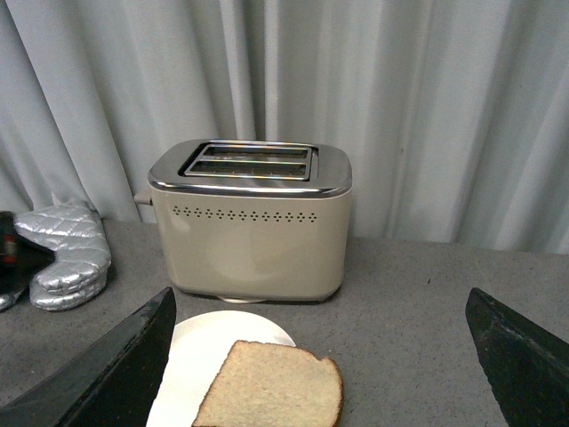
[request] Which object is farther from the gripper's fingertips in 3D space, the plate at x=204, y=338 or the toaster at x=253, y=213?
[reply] The plate.
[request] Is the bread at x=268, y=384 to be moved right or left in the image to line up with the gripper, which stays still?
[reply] Right.
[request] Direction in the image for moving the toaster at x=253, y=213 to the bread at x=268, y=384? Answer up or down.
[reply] Down.
